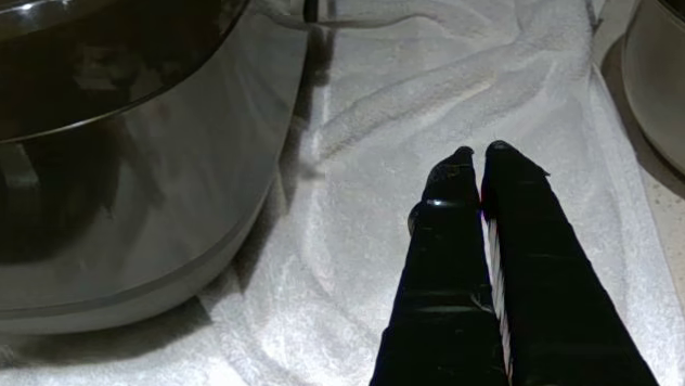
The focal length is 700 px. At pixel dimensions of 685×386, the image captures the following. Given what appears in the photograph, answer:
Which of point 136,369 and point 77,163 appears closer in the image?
point 77,163

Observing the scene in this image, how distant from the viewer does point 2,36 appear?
23.5cm

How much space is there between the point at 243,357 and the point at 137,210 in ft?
0.332

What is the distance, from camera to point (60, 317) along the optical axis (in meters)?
0.318

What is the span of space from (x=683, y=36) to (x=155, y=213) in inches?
10.60

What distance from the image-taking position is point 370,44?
0.526m

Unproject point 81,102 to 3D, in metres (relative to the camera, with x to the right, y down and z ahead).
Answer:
(-0.088, -0.031, 0.254)

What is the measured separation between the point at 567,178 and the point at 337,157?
143 millimetres

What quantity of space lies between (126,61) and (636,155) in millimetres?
308

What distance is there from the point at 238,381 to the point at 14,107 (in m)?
0.164

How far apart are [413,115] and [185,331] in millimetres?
202

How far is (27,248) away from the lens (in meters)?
0.288

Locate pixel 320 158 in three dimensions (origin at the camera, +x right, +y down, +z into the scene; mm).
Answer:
(-12, -21, 448)

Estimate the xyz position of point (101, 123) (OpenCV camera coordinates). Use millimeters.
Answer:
(-84, -24, 261)

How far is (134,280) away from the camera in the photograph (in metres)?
0.310

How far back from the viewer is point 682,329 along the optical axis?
0.338 meters

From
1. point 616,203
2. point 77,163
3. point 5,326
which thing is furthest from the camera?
point 616,203

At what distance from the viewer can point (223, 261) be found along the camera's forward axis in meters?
0.345

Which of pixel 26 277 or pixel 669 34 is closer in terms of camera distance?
pixel 26 277

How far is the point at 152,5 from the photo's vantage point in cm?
25.5

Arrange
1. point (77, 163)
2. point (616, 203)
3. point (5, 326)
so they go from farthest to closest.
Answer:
point (616, 203)
point (5, 326)
point (77, 163)

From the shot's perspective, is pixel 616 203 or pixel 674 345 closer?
pixel 674 345

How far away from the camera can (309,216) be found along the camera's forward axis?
41.3cm
